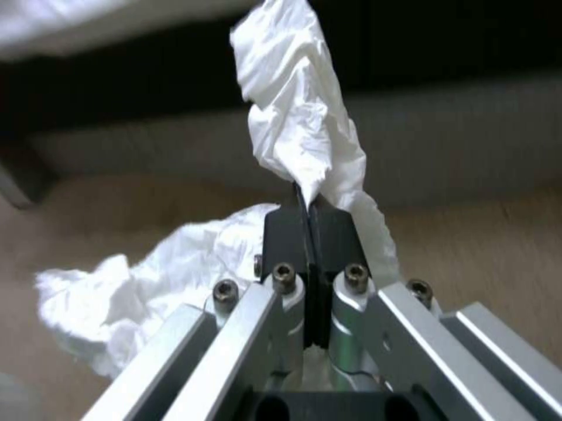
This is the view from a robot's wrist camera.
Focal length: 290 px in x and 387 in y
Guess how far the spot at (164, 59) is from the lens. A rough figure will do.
It's 421 mm away.

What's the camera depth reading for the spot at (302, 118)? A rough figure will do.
It's about 147 mm away.

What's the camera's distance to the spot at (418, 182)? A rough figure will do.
Roughly 470 mm from the viewpoint.

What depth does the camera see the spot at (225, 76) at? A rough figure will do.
It's roughly 428 mm from the lens.

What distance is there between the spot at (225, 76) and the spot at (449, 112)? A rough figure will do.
It comes to 329 mm.

